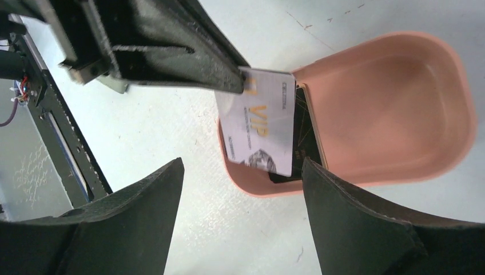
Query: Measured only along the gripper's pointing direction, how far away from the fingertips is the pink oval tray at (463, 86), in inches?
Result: 1.3 in
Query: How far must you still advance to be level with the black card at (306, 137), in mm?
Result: 65 mm
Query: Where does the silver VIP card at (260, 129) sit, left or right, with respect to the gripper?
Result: right
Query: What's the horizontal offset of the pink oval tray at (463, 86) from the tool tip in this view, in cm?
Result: right by 13.1 cm
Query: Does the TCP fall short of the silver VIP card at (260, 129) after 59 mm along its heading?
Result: no
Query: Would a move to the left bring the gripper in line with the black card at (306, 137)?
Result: no
